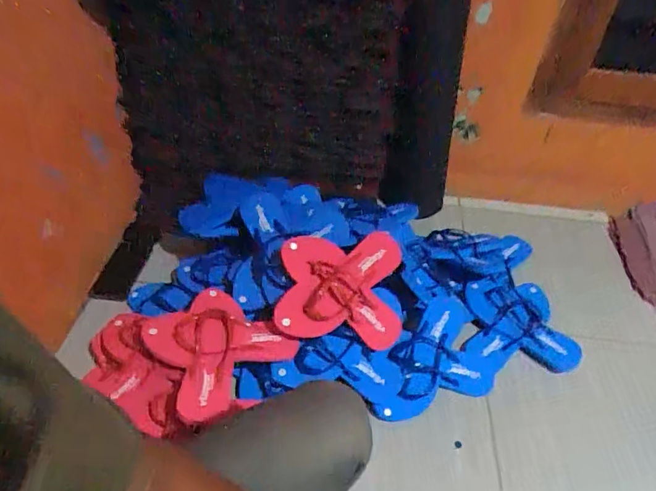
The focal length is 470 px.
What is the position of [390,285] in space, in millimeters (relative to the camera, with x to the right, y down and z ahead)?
(111, 71, 840)

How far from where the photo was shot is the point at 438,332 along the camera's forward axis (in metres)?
0.861

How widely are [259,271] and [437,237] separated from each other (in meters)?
0.400

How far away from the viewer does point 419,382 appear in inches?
32.51

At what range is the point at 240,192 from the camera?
0.919m

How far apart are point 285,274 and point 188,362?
0.216 meters

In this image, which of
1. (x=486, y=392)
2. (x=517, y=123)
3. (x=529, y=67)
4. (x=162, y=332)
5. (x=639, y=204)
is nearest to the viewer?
(x=162, y=332)

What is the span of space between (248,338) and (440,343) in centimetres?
34.4

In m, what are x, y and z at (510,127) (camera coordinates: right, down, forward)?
(0.447, -0.289, 1.157)

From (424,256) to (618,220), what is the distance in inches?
26.61

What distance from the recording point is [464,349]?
88.2cm

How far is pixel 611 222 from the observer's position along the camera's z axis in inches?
50.94

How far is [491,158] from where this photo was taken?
4.139 feet

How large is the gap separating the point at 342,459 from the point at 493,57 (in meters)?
0.816

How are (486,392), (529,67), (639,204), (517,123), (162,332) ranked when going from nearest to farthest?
(162,332) → (486,392) → (529,67) → (517,123) → (639,204)

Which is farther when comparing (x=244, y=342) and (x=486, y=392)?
(x=486, y=392)

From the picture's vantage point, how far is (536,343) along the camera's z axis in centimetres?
91.7

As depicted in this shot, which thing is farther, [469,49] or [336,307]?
[469,49]

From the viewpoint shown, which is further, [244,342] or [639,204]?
[639,204]

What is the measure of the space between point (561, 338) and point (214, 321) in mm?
651

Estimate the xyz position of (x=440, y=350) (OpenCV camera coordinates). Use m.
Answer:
(0.202, 0.190, 0.854)

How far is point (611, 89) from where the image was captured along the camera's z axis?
105.2 cm

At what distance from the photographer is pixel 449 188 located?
1360 mm
